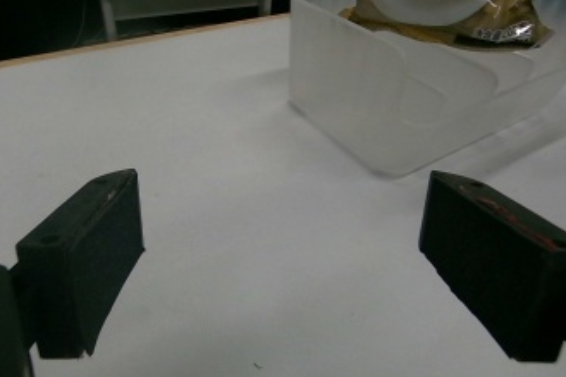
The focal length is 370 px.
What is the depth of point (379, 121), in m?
0.240
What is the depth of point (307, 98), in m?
0.299
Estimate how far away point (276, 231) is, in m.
0.220
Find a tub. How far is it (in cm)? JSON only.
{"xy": [398, 93], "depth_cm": 21.9}
